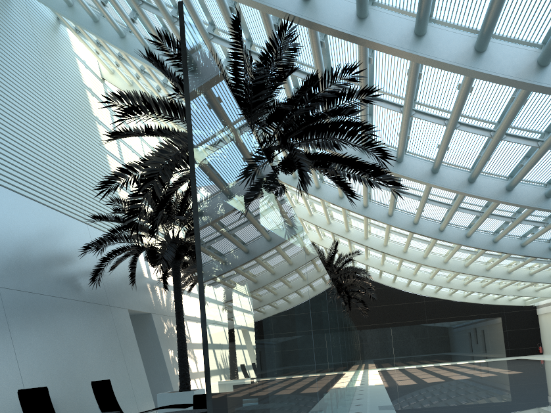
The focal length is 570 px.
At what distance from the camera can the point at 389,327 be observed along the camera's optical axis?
3805 cm

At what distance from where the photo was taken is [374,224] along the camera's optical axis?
79.4 ft

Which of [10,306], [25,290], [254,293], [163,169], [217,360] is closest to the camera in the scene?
[217,360]

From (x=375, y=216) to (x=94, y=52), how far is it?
12068 mm

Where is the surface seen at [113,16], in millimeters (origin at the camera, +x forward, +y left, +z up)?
(17435, 4560, 5287)

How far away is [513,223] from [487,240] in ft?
9.45

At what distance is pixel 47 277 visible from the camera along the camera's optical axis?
13.7 metres

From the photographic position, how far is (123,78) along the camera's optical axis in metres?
23.4

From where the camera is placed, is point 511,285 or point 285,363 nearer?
point 285,363

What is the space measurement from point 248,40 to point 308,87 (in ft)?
18.3

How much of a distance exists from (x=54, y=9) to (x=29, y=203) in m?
6.71

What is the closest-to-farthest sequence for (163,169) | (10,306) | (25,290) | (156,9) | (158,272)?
(163,169), (10,306), (25,290), (156,9), (158,272)

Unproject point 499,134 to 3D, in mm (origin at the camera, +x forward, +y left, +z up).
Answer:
(11652, -4459, 1406)

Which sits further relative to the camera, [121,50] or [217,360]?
[121,50]

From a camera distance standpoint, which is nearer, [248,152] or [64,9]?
[248,152]

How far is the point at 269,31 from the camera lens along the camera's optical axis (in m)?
11.5

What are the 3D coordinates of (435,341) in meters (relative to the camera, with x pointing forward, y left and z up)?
(36.09, -10.41, -8.72)

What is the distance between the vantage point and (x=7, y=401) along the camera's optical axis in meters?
10.4

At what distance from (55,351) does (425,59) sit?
9698 mm

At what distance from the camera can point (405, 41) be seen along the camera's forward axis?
9.42 m

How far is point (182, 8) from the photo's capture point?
2285 millimetres

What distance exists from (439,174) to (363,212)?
6415 mm

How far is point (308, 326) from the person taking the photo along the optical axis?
5.40m
